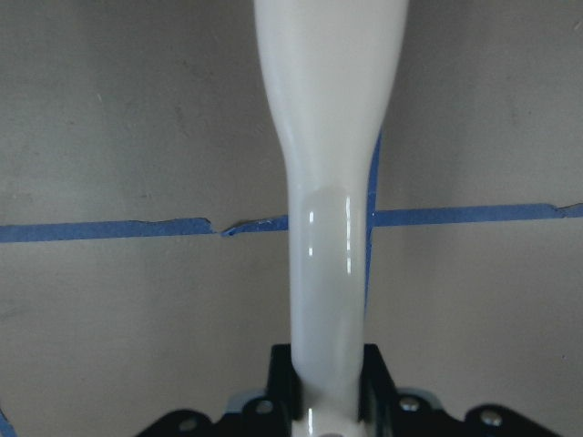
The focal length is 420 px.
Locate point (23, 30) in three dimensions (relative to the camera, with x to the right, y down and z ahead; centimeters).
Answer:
(-11.6, -7.8, 17.6)

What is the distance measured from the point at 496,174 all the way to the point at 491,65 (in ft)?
0.19

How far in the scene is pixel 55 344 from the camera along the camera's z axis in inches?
10.09

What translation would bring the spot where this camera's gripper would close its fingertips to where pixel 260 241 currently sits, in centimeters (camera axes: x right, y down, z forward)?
(-3.1, -4.6, 7.3)

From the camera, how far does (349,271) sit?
0.423ft

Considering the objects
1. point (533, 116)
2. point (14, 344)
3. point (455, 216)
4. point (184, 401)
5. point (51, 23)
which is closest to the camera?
point (51, 23)

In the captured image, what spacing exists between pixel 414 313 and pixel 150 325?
6.41 inches

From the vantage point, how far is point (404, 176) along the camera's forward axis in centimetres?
21.9

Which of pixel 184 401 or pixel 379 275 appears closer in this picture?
pixel 379 275

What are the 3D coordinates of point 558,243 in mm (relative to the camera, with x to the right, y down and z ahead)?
(154, 16, 246)

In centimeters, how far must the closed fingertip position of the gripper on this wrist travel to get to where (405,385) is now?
16.1

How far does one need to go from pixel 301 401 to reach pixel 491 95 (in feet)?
0.54

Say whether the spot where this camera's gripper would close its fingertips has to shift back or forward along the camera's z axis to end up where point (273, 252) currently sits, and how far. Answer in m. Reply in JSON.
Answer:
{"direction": "forward", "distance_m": 0.077}

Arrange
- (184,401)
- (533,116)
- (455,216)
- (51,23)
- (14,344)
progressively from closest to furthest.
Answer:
1. (51,23)
2. (533,116)
3. (455,216)
4. (14,344)
5. (184,401)

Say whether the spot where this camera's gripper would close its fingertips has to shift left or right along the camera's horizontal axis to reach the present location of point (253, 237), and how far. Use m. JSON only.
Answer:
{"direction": "left", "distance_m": 0.035}

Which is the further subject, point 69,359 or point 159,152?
point 69,359

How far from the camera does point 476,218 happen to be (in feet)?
0.77

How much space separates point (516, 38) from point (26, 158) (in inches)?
9.32

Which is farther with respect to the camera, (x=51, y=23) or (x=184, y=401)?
(x=184, y=401)

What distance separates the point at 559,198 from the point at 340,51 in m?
0.18

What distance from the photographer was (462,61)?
0.19 meters

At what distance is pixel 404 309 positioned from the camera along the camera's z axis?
26.2 cm

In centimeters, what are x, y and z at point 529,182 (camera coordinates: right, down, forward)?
(12.5, -1.8, 22.6)

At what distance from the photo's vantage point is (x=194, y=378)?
277 mm

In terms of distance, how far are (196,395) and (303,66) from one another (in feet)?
0.81

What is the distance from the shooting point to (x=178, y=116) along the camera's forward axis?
19.8 centimetres

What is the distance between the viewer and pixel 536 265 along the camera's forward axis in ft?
0.83
